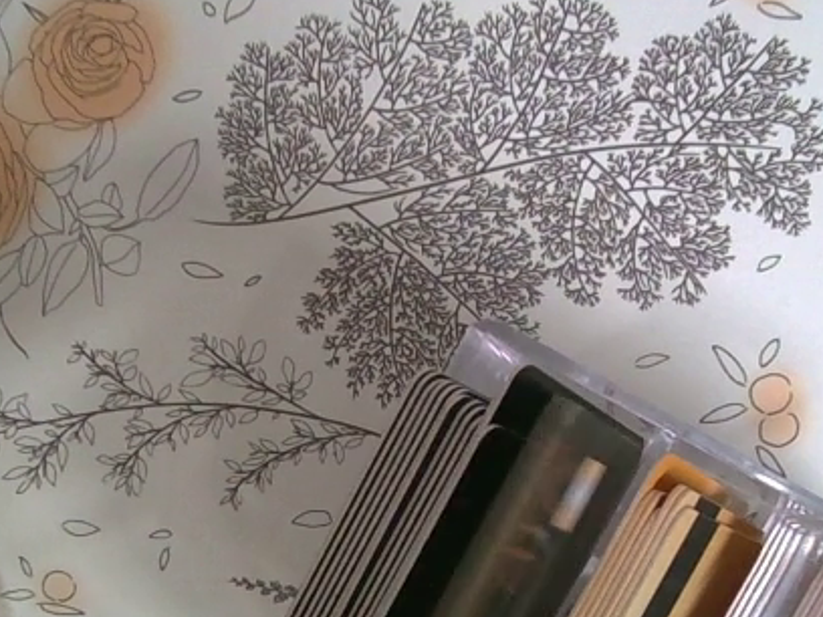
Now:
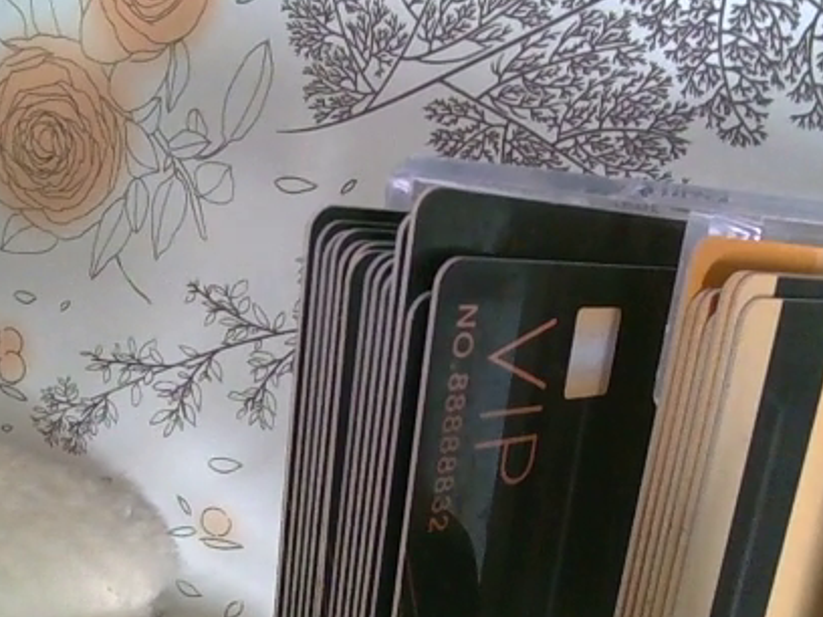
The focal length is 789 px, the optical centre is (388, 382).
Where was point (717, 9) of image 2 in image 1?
[572, 198]
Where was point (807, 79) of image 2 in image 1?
[631, 264]
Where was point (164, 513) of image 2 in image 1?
[1, 573]
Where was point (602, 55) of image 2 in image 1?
[484, 214]
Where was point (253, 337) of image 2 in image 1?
[134, 405]
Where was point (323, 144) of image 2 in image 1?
[235, 239]
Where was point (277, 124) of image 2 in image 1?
[194, 213]
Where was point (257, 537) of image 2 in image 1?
[100, 604]
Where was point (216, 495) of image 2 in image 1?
[65, 558]
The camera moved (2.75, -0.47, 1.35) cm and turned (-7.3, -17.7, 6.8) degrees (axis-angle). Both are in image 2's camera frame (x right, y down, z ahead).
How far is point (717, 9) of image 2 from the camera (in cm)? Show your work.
Same point in image 1: (572, 198)
Lens distortion: small
With the camera's turn undone = (572, 198) rotated by (7.3, 17.7, -6.8) degrees = (838, 14)
Parallax in x = 838 - 717 = 121 px
Pixels from centre = 838 - 388 = 450 px
Depth = (focal length × move right - pixels from centre × move ahead) / parallax = (789 × 2.75 - 450 × 1.35) / 121 = (2169.75 - 607.5) / 121 = 1562.25 / 121 = 12.9 cm
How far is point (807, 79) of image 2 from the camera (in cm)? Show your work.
Same point in image 1: (631, 264)
Lens distortion: small
With the camera's turn undone = (631, 264) rotated by (7.3, 17.7, -6.8) degrees = (924, 79)
Parallax in x = 924 - 807 = 117 px
Pixels from centre = 924 - 388 = 536 px
Depth = (focal length × move right - pixels from centre × move ahead) / parallax = (789 × 2.75 - 536 × 1.35) / 117 = (2169.75 - 723.6) / 117 = 1446.15 / 117 = 12.4 cm
